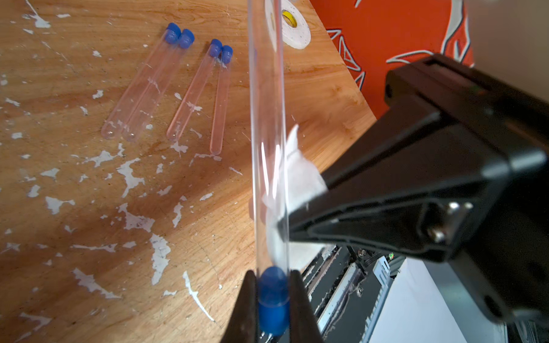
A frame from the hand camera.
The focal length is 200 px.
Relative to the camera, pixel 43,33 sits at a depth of 0.185 metres.
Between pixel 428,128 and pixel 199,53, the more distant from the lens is pixel 199,53.
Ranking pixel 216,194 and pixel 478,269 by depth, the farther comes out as pixel 216,194.
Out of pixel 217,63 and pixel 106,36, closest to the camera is pixel 106,36.
